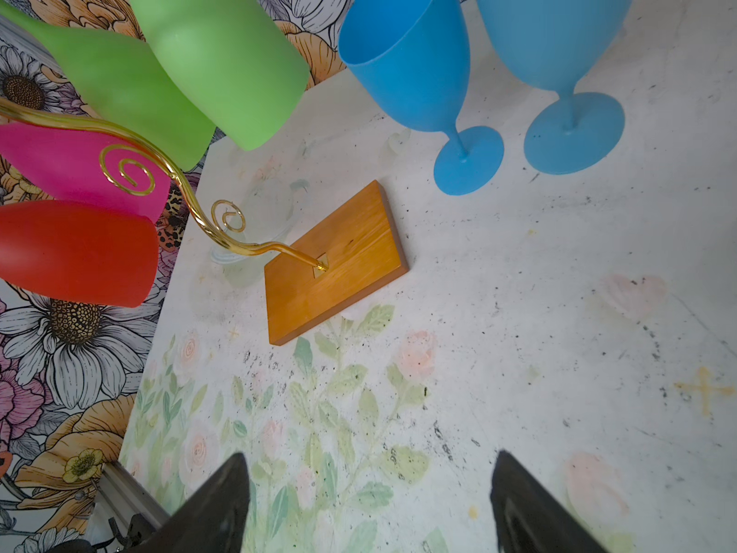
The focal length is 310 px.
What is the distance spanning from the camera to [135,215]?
27.0 cm

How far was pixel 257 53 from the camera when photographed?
0.210 metres

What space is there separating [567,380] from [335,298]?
9.38 inches

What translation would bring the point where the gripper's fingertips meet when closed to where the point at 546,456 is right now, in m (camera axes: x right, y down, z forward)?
(0.133, 0.070, 0.130)

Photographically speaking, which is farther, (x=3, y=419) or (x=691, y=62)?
(x=3, y=419)

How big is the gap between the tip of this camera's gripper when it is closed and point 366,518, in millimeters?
253

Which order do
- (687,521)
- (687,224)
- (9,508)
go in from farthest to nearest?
(9,508) → (687,224) → (687,521)

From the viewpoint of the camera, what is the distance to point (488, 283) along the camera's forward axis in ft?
0.937

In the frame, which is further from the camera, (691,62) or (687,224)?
(691,62)

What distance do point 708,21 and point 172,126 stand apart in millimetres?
437

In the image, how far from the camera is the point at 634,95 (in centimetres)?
26.3

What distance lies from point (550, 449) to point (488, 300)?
11.7 cm

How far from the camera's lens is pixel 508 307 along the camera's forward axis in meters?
0.269

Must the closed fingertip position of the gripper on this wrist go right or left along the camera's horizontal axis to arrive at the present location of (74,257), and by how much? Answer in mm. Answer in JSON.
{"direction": "left", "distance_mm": 208}

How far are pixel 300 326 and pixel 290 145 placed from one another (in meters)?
0.334

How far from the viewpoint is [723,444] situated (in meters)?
0.177

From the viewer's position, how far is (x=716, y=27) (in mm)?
244

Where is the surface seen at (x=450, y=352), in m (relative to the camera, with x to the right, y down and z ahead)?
(0.077, 0.068, 0.287)

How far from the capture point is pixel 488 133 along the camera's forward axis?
1.085 feet

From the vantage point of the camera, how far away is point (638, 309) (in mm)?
218

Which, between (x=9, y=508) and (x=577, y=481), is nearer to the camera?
(x=577, y=481)

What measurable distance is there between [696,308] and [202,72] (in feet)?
1.155

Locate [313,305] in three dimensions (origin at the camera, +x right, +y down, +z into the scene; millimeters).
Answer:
(-69, 35, 384)

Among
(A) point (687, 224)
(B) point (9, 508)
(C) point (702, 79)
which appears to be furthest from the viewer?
(B) point (9, 508)

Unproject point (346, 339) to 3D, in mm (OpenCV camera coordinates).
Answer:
(-27, 72, 363)

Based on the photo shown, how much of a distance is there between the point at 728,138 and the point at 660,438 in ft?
0.653

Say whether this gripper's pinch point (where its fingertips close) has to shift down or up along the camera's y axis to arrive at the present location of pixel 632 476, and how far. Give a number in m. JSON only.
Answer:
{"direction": "down", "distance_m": 0.066}
